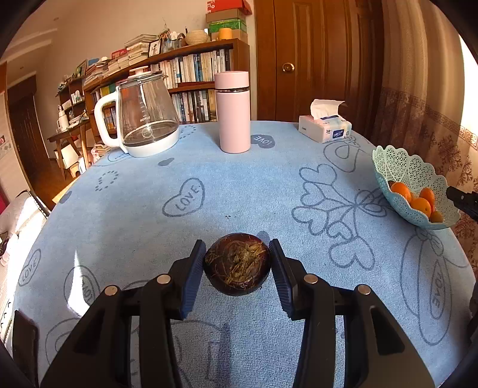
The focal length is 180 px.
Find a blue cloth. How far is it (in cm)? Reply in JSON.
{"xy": [131, 216], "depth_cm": 23.0}
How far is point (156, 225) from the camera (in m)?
0.219
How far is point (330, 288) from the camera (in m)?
0.068
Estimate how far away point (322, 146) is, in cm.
38.5
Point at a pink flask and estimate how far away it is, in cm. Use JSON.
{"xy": [233, 96], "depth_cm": 29.1}
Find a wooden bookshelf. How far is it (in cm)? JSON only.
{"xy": [241, 47], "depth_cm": 77.0}
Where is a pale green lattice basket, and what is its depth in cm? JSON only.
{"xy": [394, 164], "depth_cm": 27.8}
